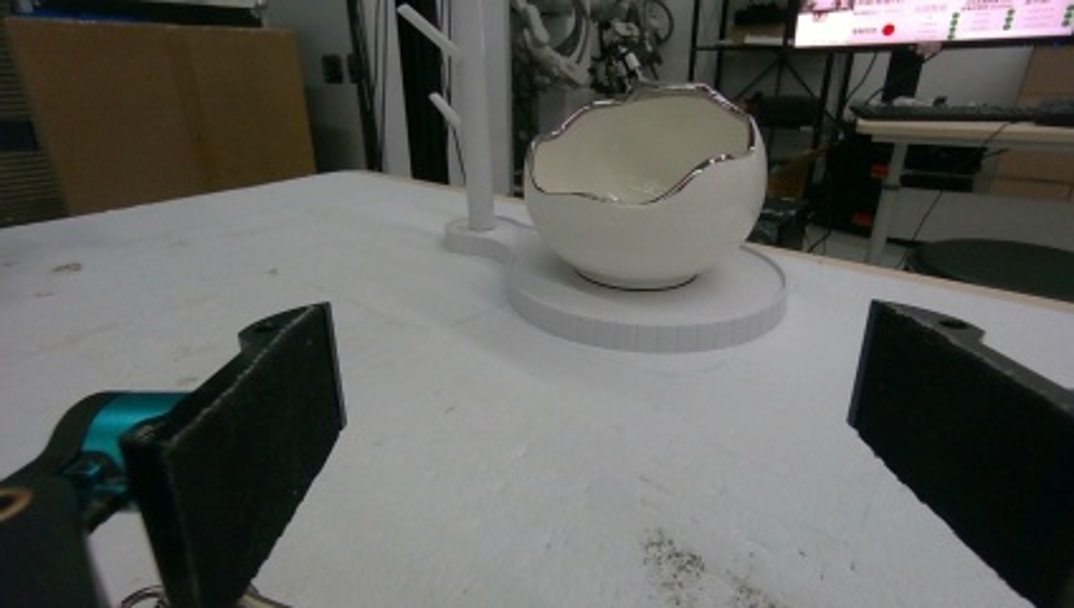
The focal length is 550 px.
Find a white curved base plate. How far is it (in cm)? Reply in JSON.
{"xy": [705, 315], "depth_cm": 27.8}
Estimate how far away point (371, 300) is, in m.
0.337
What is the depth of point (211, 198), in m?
0.608
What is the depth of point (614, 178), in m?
0.358
